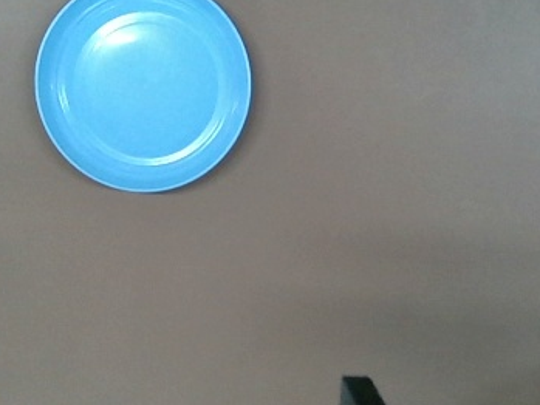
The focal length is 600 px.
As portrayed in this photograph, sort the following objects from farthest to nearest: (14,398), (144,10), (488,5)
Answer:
1. (14,398)
2. (488,5)
3. (144,10)

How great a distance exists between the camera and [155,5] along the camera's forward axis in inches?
21.00

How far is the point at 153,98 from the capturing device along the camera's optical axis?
0.552m

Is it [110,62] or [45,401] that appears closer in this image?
[110,62]

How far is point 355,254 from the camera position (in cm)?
60.8

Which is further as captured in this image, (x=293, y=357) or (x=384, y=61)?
(x=293, y=357)

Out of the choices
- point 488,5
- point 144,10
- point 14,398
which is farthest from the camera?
point 14,398

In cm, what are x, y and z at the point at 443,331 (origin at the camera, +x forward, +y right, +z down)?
(63.2, 17.3, 13.0)

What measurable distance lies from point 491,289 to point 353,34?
28.9 centimetres

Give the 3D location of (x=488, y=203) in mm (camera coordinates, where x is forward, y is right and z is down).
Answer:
(608, 211, 0)

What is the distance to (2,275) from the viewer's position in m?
0.582

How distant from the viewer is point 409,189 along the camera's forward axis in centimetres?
59.9

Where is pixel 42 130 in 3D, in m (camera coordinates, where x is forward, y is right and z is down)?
(0.557, -0.220, -0.069)

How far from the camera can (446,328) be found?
2.072 ft

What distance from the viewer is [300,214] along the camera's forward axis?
595mm

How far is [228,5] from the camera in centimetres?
54.9

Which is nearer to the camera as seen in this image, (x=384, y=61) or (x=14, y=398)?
(x=384, y=61)

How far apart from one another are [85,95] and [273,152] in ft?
0.610

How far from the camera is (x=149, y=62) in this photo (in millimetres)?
545

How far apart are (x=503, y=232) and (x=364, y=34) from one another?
0.239 metres

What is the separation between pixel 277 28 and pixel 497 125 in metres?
0.231

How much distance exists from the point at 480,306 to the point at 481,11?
0.950 ft

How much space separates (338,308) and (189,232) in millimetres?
168
